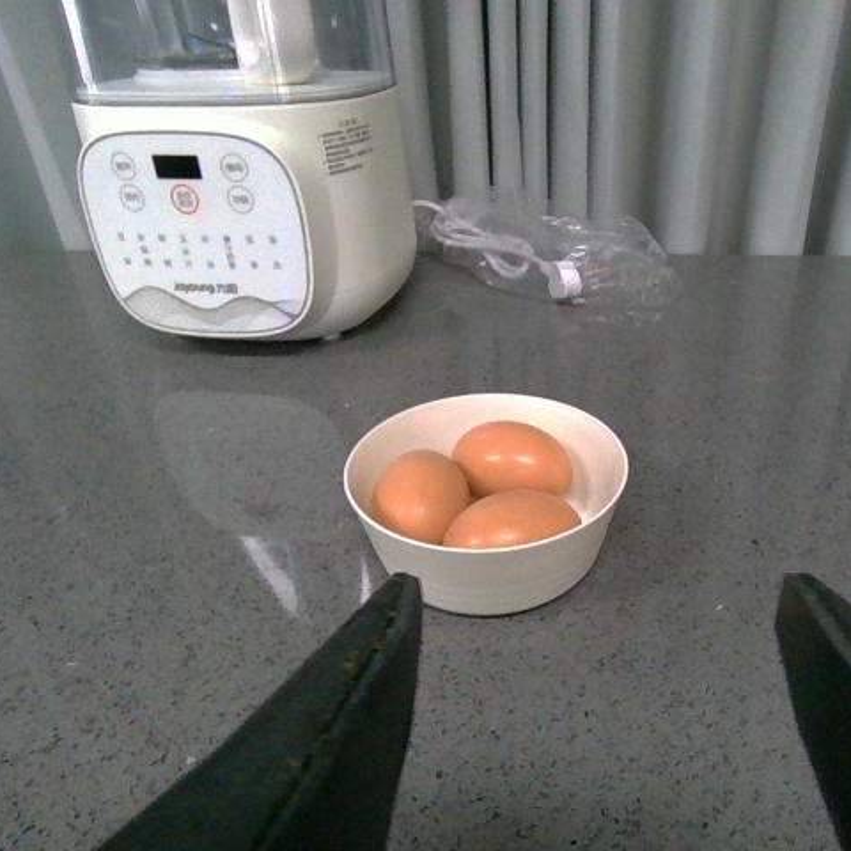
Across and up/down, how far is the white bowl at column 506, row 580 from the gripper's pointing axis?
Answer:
left 0.017 m, down 0.107 m
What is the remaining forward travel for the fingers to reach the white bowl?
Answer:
~0.122 m
